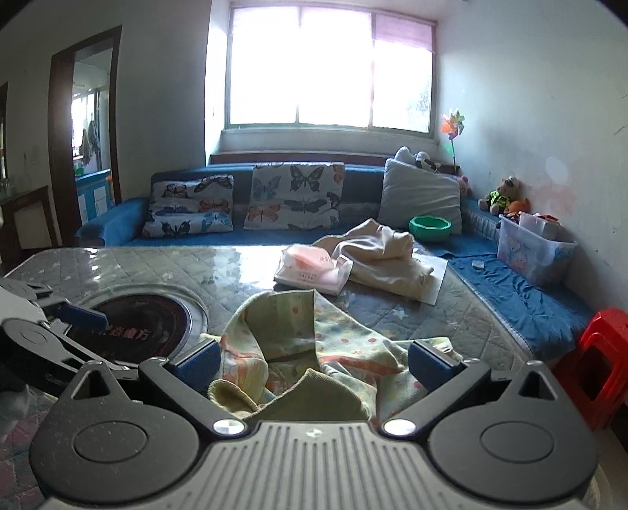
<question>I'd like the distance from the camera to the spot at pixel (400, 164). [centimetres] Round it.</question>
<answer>around 194 centimetres</answer>
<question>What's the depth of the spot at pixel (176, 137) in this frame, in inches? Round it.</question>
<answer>around 73 inches</answer>
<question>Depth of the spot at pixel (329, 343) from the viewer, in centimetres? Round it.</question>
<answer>around 33 centimetres</answer>
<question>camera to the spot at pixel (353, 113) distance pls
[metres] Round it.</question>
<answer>around 2.61 metres</answer>
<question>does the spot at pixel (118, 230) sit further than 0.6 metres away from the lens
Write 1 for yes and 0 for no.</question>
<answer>1</answer>
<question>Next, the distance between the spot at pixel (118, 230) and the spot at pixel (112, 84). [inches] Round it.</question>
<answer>around 53 inches</answer>
